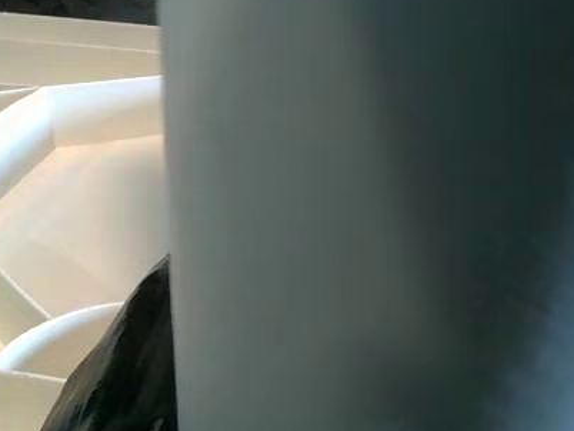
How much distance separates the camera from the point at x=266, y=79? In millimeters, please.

42 millimeters

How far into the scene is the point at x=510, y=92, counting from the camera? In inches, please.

1.6 inches

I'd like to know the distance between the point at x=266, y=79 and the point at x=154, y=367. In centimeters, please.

3.7 centimeters

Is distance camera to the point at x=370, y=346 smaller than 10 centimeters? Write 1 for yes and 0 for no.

1

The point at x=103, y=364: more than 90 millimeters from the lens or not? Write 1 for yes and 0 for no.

0

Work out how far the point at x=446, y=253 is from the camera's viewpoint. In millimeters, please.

46 millimeters

